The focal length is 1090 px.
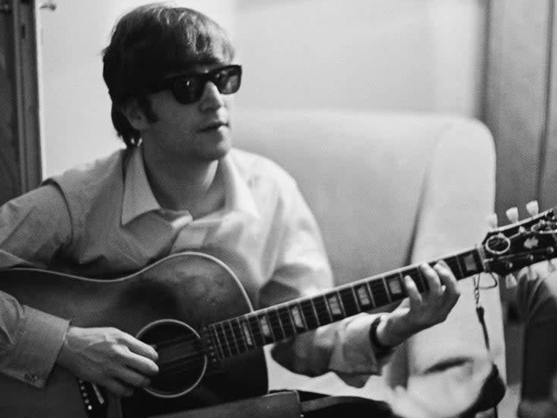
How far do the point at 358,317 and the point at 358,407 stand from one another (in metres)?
0.17

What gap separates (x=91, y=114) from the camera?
249cm

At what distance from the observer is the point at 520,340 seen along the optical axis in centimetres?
296

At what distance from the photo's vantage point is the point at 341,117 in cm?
239

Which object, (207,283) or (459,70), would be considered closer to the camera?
(207,283)

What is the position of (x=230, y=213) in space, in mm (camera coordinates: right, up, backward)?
(-91, -9, -2054)

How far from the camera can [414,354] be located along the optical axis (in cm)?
205

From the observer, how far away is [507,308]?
2882mm

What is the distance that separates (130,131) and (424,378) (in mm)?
719

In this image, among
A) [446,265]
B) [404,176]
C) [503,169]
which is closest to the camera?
[446,265]

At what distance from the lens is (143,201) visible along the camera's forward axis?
79.2 inches

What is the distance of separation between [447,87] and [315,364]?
99 cm

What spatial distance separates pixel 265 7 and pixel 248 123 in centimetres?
40

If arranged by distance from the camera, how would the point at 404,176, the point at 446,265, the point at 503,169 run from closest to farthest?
the point at 446,265
the point at 404,176
the point at 503,169

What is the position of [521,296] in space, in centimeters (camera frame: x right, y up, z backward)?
(47, -17, -212)

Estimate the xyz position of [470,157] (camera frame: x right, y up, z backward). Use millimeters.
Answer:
(399, 106, -2268)

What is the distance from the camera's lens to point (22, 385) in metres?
1.90

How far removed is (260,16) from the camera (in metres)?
2.63

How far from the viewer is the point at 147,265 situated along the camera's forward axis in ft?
6.52

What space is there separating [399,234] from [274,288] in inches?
13.5

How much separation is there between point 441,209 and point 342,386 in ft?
1.35

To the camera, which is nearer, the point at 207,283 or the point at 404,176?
the point at 207,283

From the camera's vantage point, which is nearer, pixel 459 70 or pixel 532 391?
pixel 532 391
